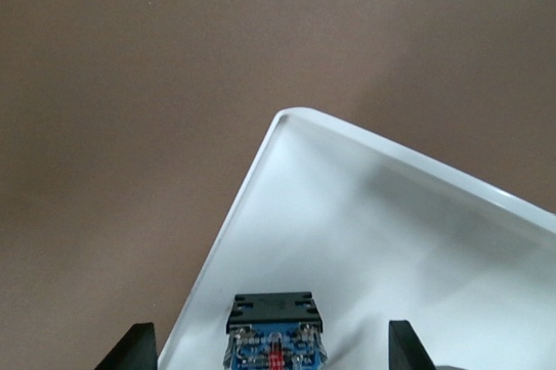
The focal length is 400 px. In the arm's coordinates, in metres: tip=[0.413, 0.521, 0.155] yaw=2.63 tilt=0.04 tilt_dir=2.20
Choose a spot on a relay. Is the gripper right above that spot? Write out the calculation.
Relay: pixel (272, 352)
Spot straight below the gripper: (272, 328)
Error right in the image ≈ 0.001 m
Error up in the image ≈ -0.003 m
Image right, in the arm's axes = (cos(yaw), sin(yaw)) = (cos(2.63), sin(2.63)) = (-0.872, 0.490)
Image up, in the arm's axes = (-sin(yaw), cos(yaw)) = (-0.490, -0.872)
Move = error right × image right + error up × image up = 0.001 × (-0.872, 0.490) + (-0.003) × (-0.490, -0.872) = (0.001, 0.003) m
New position = tip + move = (0.413, 0.521) + (0.001, 0.003) = (0.414, 0.524) m
Distance to move = √(0.001² + 0.003²) = 0.003 m
Lined up (within 0.02 m)? 0.003 < 0.02, so yes
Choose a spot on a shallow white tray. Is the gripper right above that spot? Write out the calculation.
Shallow white tray: pixel (398, 243)
Spot straight below the gripper: (272, 328)
Error right in the image ≈ 0.065 m
Error up in the image ≈ 0.023 m
Image right, in the arm's axes = (cos(yaw), sin(yaw)) = (cos(2.63), sin(2.63)) = (-0.872, 0.490)
Image up, in the arm's axes = (-sin(yaw), cos(yaw)) = (-0.490, -0.872)
Move = error right × image right + error up × image up = 0.065 × (-0.872, 0.490) + 0.023 × (-0.490, -0.872) = (-0.068, 0.012) m
New position = tip + move = (0.413, 0.521) + (-0.068, 0.012) = (0.345, 0.533) m
Distance to move = √((-0.068)² + 0.012²) = 0.069 m
Lined up (within 0.02 m)? 0.069 ≥ 0.02, so no
